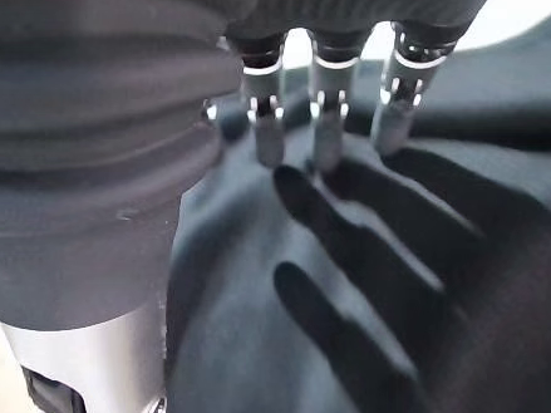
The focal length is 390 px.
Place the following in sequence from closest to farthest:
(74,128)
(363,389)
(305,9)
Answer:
(74,128)
(305,9)
(363,389)

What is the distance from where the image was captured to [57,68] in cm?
4.5

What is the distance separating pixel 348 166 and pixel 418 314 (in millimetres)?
72

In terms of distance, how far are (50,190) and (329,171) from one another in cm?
14.0

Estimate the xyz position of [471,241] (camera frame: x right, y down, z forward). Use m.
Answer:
(0.072, 0.013, 0.146)

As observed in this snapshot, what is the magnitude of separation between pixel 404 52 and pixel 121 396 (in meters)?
0.124

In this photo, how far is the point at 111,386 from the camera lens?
67 mm

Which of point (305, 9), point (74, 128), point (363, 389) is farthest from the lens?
point (363, 389)

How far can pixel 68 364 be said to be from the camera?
63 millimetres

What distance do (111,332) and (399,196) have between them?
0.427 ft

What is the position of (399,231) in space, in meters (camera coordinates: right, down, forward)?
(0.049, 0.010, 0.157)

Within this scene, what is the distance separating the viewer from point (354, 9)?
98mm

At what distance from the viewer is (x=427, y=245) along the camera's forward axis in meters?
0.151

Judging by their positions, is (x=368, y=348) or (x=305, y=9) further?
(x=368, y=348)

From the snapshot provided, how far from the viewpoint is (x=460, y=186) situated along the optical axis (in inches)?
6.20

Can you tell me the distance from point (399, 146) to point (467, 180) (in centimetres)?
2.9

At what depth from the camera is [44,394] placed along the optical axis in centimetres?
6.7

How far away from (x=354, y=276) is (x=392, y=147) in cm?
5.3

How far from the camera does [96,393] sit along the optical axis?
67 millimetres

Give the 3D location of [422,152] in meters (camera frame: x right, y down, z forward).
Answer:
(0.061, -0.022, 0.169)

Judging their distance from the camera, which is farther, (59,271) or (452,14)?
(452,14)

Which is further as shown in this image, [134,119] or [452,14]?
[452,14]

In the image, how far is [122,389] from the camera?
0.226 ft
